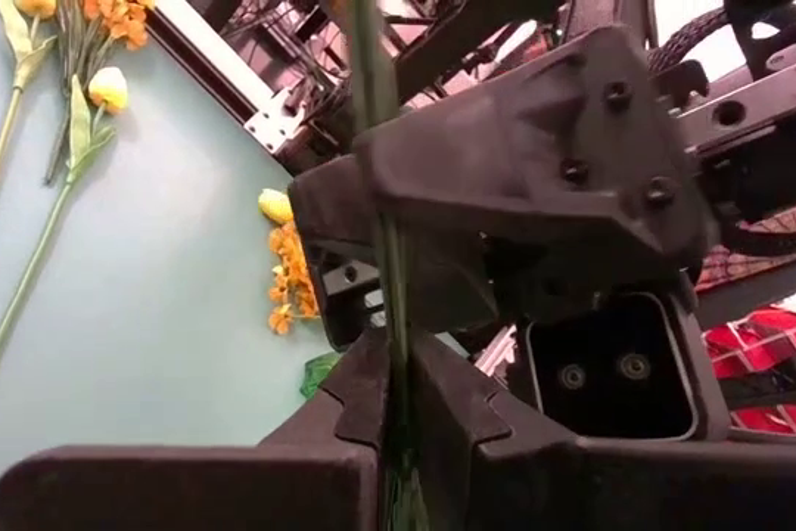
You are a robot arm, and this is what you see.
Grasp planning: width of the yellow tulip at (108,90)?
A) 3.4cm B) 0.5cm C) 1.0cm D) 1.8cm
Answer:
A
